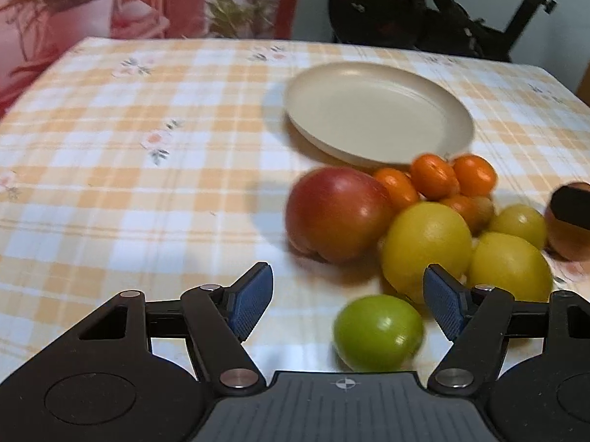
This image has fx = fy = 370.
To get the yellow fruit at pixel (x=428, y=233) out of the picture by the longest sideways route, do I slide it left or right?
Left
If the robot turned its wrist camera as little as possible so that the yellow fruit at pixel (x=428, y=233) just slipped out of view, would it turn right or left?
Left
